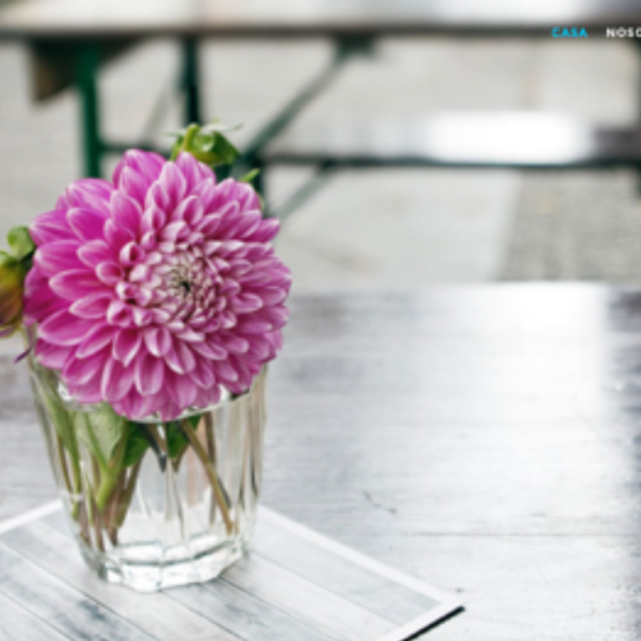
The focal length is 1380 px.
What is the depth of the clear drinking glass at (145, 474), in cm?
68.0
